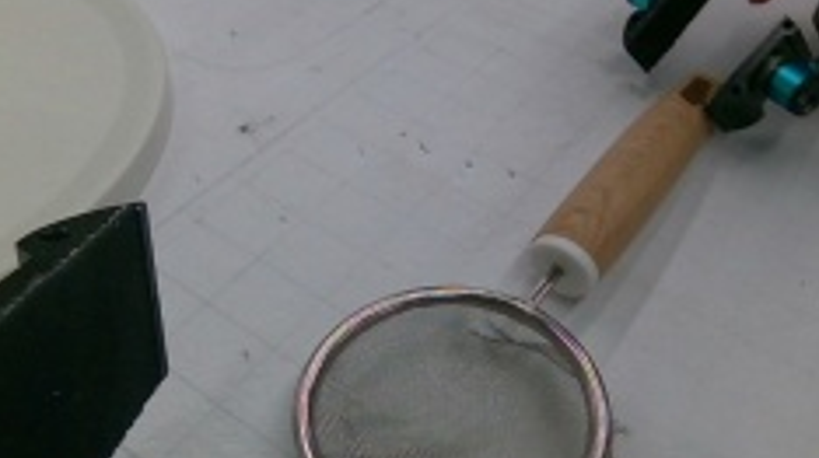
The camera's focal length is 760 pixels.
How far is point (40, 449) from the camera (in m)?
0.069
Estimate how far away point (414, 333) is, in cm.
20.1
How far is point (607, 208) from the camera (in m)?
0.221
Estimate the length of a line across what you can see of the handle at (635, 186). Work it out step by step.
Physical size ≈ 2.3 cm
Opposite edges: (599, 159), (657, 203)
Size in the image = √((657 - 599)² + (203 - 159)²) = 73 px
